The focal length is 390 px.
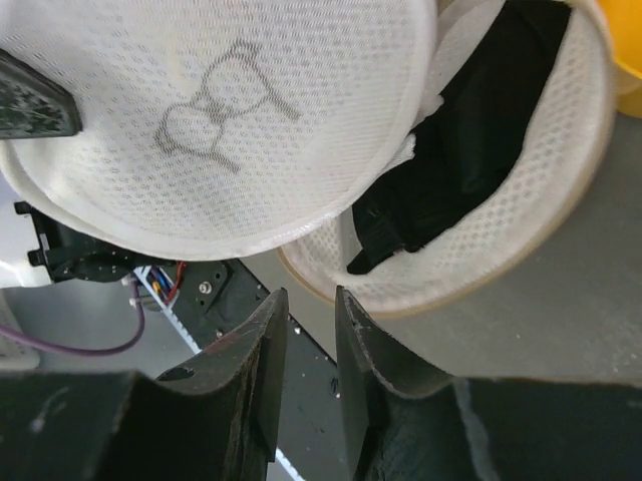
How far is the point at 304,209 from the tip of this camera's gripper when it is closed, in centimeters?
4.5

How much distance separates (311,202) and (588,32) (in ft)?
0.438

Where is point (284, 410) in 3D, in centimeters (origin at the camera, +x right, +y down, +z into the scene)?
(-3.7, 16.8, 39.5)

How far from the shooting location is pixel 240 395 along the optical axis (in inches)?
2.47

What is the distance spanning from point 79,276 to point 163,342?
6.57 inches

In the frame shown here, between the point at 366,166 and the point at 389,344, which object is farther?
the point at 366,166

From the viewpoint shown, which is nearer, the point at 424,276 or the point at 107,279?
the point at 424,276

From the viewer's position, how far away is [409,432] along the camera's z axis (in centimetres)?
4.7

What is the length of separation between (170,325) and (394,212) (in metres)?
0.371

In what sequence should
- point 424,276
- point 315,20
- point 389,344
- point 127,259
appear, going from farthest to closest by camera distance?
point 127,259 > point 424,276 > point 315,20 > point 389,344

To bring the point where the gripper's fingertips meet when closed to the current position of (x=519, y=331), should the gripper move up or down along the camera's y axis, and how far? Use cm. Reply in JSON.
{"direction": "down", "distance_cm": 4.4}

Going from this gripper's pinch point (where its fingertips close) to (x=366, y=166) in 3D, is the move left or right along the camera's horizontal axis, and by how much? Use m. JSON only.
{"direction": "right", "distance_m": 0.023}

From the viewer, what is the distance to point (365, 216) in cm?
21.2

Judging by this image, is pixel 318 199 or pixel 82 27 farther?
pixel 318 199

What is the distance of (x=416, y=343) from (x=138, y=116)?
0.272m

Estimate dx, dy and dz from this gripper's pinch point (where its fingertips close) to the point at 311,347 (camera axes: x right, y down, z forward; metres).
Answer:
(-0.005, 0.079, 0.230)

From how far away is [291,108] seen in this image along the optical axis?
0.485 ft

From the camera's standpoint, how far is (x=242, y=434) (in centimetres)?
6.4

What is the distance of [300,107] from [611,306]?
9.72 inches

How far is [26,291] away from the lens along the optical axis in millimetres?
664

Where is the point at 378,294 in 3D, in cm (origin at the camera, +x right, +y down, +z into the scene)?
(3.0, 2.6, 20.6)

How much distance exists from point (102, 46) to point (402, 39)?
0.320ft

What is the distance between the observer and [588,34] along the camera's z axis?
0.159 meters

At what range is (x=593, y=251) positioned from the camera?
26.1 centimetres

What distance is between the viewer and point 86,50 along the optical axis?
11.5 centimetres

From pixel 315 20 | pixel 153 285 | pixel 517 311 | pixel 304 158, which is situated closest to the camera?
pixel 315 20

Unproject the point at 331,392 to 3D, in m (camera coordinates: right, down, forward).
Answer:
(0.010, 0.140, 0.369)
